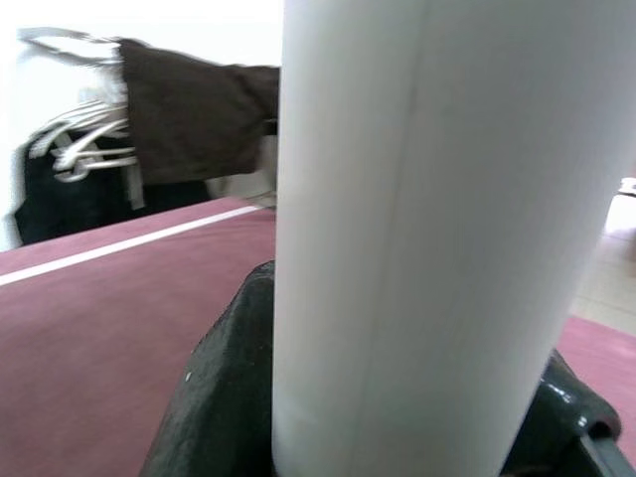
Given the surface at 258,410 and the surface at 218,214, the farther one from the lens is the surface at 218,214.
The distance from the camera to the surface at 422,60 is 0.05 meters.
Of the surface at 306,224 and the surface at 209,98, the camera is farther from the surface at 209,98.
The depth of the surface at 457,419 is 0.06 meters.
